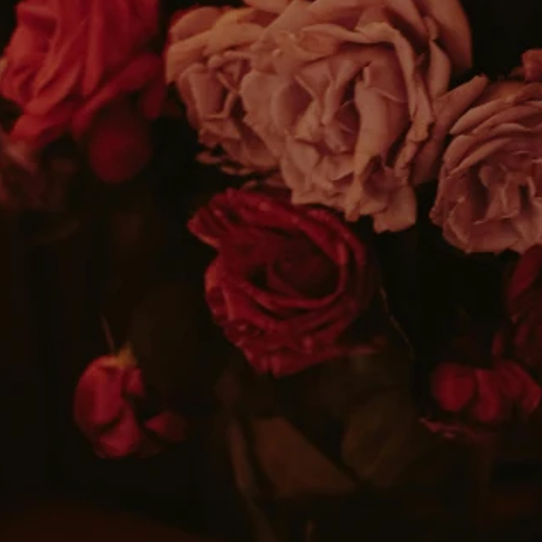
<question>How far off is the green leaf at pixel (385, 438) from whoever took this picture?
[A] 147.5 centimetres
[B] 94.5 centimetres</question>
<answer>[B] 94.5 centimetres</answer>
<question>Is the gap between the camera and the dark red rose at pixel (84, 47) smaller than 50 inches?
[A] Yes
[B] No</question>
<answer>[A] Yes</answer>
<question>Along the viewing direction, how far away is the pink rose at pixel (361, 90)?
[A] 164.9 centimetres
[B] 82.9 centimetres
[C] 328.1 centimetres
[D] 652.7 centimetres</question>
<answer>[B] 82.9 centimetres</answer>
